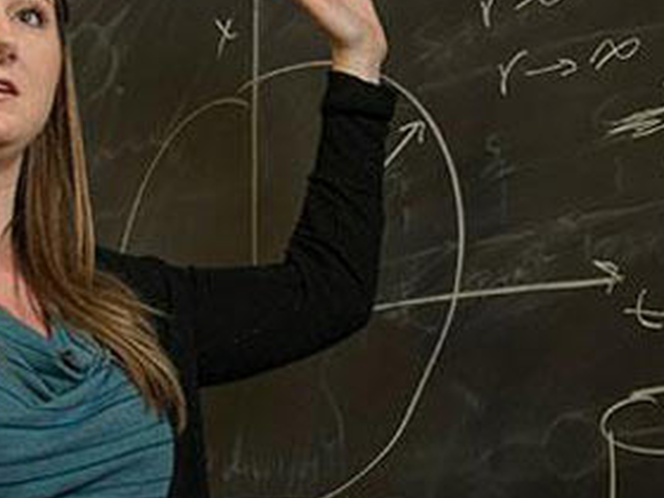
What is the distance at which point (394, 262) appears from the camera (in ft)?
8.03

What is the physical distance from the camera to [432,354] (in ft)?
7.83

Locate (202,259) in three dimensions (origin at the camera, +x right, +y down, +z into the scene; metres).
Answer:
(-0.17, 0.01, 2.65)

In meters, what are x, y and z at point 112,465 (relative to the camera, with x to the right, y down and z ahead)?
(-0.17, 0.17, 1.58)

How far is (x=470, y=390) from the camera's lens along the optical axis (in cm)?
234

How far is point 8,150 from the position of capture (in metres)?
1.73

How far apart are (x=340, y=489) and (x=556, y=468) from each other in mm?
315

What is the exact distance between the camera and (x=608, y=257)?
7.39 feet

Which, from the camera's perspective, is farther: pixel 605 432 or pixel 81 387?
pixel 605 432

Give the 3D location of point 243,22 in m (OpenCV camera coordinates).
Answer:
(-0.12, -0.30, 2.69)

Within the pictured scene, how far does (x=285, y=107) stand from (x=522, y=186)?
397 millimetres

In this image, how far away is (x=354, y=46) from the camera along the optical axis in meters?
2.05

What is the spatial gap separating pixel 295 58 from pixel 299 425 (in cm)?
48

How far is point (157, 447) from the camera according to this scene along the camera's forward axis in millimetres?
1640

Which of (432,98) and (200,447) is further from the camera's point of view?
(432,98)

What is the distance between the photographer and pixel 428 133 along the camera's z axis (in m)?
2.45

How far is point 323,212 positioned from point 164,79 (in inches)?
29.6

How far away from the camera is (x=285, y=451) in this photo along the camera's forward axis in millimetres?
2508

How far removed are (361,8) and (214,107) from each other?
0.64m

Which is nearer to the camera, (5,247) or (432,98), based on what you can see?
(5,247)

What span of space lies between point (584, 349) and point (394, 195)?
35 cm
